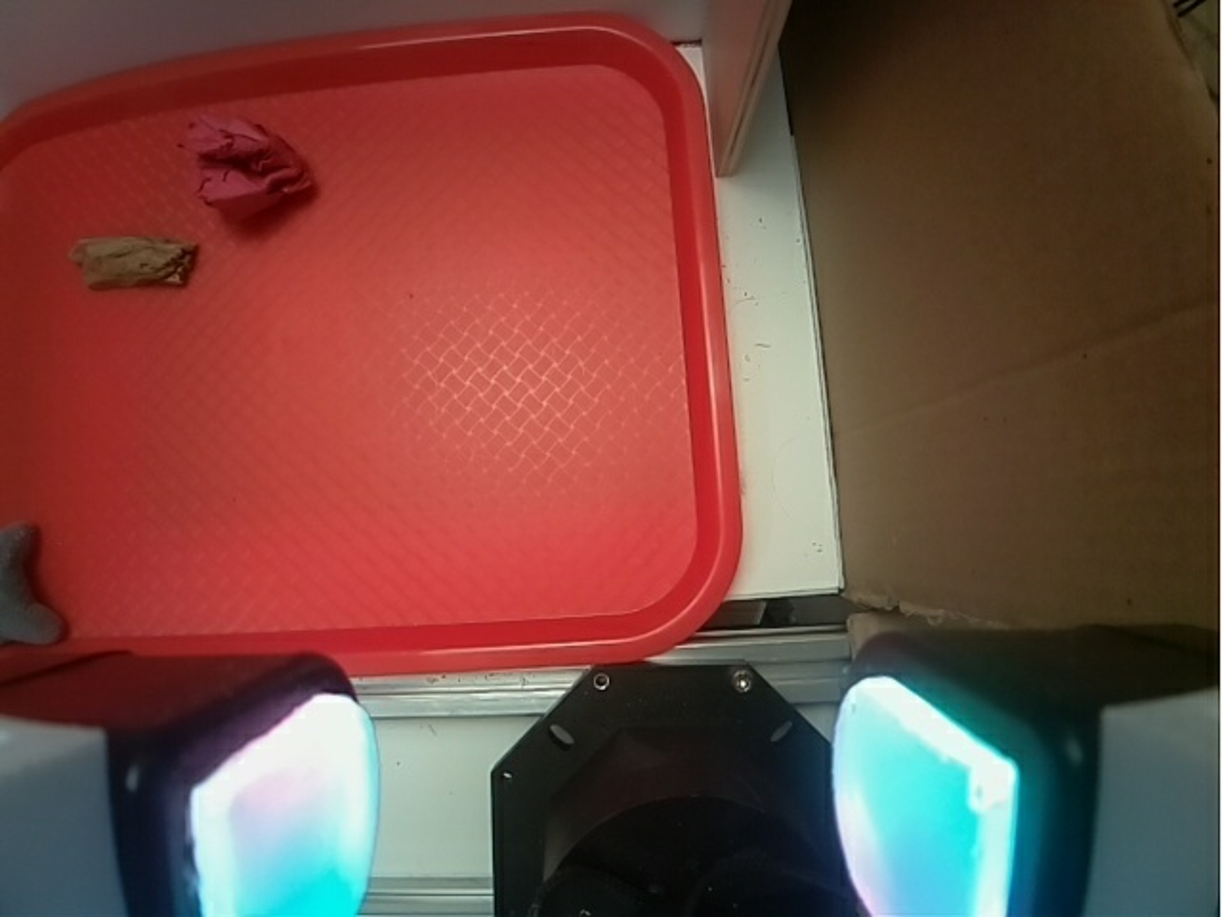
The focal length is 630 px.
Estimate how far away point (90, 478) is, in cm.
33.0
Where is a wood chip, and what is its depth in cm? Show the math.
Location: (132, 260)
Edges: (133, 237), (133, 287)
Size in pixels = 287 - 237 = 50 px
True size ≈ 2.8 cm
Distance = focal length * true size / size in pixels = 630 * 2.8 / 50 = 35.3 cm
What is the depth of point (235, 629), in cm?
32.3
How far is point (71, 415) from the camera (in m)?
0.33
